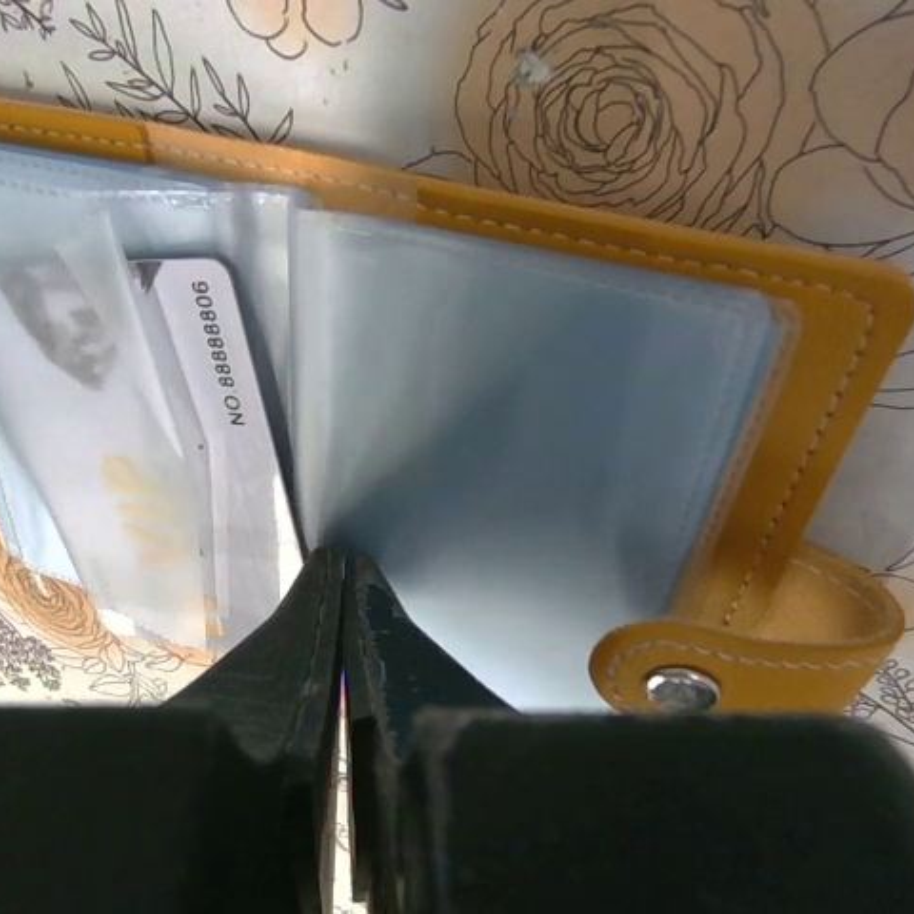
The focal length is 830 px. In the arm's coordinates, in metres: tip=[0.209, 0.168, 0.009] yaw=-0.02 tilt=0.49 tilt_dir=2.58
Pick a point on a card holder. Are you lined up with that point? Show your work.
Card holder: pixel (568, 385)
Where the gripper would land: (357, 547)
Gap right in the image ≈ 0.034 m
Gap up in the image ≈ 0.046 m
Image right, in the arm's axes = (cos(yaw), sin(yaw)) = (cos(-0.02), sin(-0.02)) = (1.000, -0.020)
Image up, in the arm's axes = (-sin(yaw), cos(yaw)) = (0.020, 1.000)
Move = gap right × image right + gap up × image up = 0.034 × (1.000, -0.020) + 0.046 × (0.020, 1.000) = (0.035, 0.045) m
Goal = tip + move = (0.209, 0.168) + (0.035, 0.045) = (0.244, 0.213) m
Length of the move = √(0.035² + 0.045²) = 0.057 m
Lined up (within 0.02 m)? 0.057 ≥ 0.02, so no
